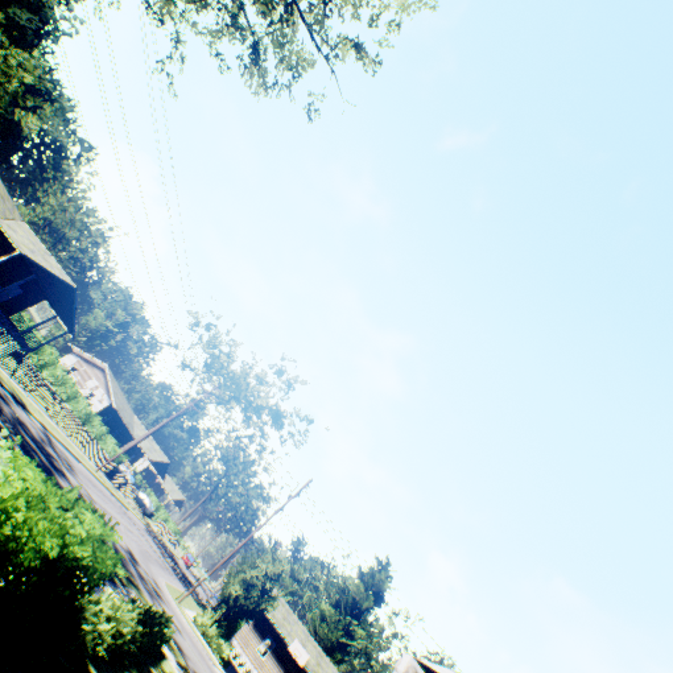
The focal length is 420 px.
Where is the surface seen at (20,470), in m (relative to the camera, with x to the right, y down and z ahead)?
(-3.48, 1.48, 4.37)

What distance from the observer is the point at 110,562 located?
20.5ft

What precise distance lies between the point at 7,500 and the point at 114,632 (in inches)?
290

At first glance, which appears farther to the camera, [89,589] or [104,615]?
[104,615]

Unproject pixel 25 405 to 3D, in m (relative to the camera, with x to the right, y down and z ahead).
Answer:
(-15.82, 3.53, 20.22)

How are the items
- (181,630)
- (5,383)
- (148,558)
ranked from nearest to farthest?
(5,383) → (181,630) → (148,558)

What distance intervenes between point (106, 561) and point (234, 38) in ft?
83.6

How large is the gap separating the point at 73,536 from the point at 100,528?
1.93 meters

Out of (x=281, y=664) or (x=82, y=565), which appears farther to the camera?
(x=281, y=664)

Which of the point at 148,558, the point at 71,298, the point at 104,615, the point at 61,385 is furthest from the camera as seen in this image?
the point at 61,385

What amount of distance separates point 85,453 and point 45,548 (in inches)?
1344

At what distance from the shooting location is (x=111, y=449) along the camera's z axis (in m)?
38.0

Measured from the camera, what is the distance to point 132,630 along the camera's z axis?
9319 millimetres

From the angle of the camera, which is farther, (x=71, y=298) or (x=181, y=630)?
(x=71, y=298)

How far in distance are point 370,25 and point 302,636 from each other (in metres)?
48.1

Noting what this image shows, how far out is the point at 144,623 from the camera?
35.3 ft

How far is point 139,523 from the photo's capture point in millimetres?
38928

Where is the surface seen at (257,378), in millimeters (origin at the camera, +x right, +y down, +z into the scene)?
(-8481, 4430, 44344)

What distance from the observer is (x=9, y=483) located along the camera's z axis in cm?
402

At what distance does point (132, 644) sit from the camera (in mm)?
9819

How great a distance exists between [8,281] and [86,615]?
38.7 metres

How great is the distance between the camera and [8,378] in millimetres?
20874

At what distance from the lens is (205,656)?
22.9m
